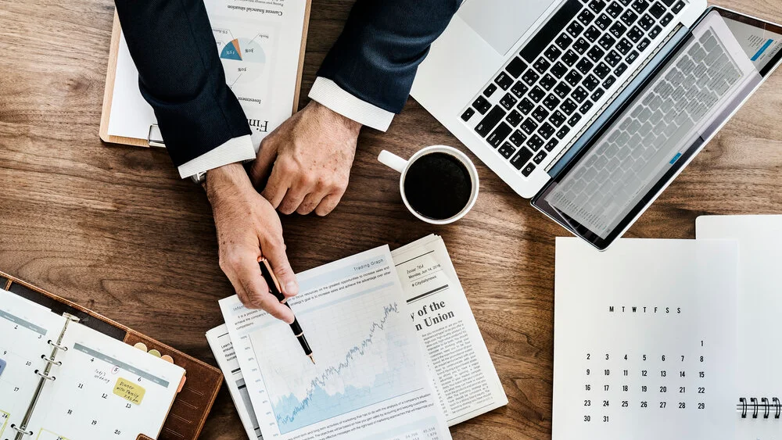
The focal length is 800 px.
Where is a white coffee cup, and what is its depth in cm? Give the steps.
Position in the image: (421, 153)
Opposite edges: (379, 155), (477, 197)
Apparent size = √((477 - 379)² + (197 - 155)²) = 107 px
Real size ≈ 11.3 cm
Depth = focal length · real size / apparent size = 800 · 11.3 / 107 = 84.5 cm
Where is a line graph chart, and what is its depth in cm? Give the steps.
Position in the image: (338, 359)
Opposite edges: (267, 391), (409, 324)
Apparent size = √((409 - 267)² + (391 - 324)²) = 157 px
Real size ≈ 17.3 cm
Depth = focal length · real size / apparent size = 800 · 17.3 / 157 = 88.2 cm
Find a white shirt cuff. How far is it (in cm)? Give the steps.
Position in the image: (349, 105)
Opposite edges: (312, 86), (390, 124)
Apparent size = √((390 - 312)² + (124 - 86)²) = 87 px
Real size ≈ 9.4 cm
Depth = focal length · real size / apparent size = 800 · 9.4 / 87 = 86.4 cm
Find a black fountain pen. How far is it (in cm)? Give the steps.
Position in the image: (282, 300)
Opposite edges: (260, 259), (314, 363)
Apparent size = √((314 - 260)² + (363 - 259)²) = 117 px
Real size ≈ 12.4 cm
Depth = focal length · real size / apparent size = 800 · 12.4 / 117 = 84.8 cm
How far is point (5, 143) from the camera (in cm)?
89.7
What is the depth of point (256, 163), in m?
0.881
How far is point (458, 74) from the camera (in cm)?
87.8
